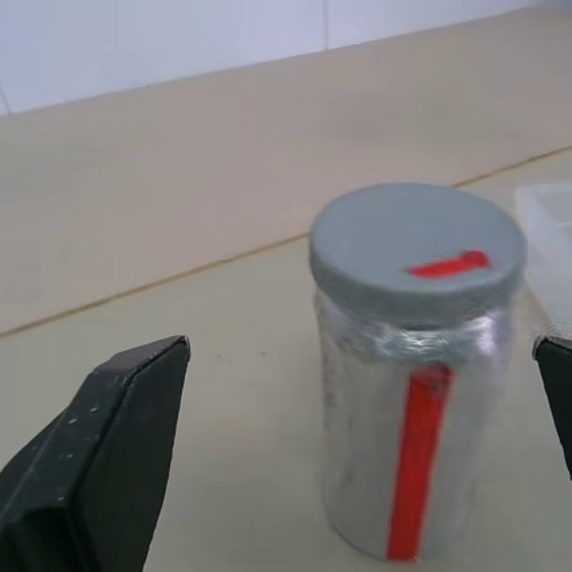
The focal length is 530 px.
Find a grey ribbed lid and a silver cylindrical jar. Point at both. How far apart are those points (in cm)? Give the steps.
Grey ribbed lid: pixel (381, 233), depth ≈ 12.6 cm
Silver cylindrical jar: pixel (415, 261), depth ≈ 11.7 cm
Offset in the image plane ≈ 1.0 cm
Depth offset = 12.6 - 11.7 = 0.9 cm
Straight-line distance = √(offset in the image plane² + depth offset²) = √(1.0² + 0.9²) = 1.3 cm
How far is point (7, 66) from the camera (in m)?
0.541
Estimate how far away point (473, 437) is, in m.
0.152
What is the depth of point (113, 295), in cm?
29.4
